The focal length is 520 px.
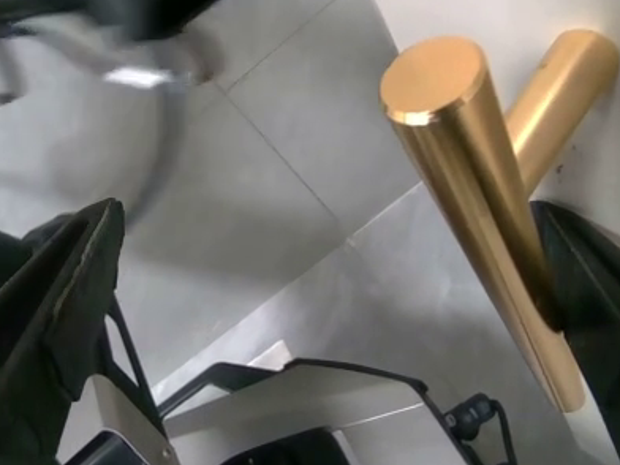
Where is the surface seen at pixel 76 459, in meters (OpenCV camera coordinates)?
(-0.179, 0.174, 0.385)

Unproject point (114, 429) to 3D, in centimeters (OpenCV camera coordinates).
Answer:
(-14.7, 14.8, 38.0)

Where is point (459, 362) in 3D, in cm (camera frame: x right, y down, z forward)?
(21.8, 19.1, 76.5)

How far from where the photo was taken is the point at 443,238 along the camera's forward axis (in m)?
0.860

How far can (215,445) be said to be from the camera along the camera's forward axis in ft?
2.073

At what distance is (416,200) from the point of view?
35.93 inches

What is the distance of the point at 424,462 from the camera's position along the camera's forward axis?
54.4 centimetres

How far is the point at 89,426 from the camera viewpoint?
38.3 cm

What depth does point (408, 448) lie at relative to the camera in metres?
0.554

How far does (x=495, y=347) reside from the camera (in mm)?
740

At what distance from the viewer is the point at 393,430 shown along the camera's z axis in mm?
568

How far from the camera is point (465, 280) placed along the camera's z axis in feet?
2.658
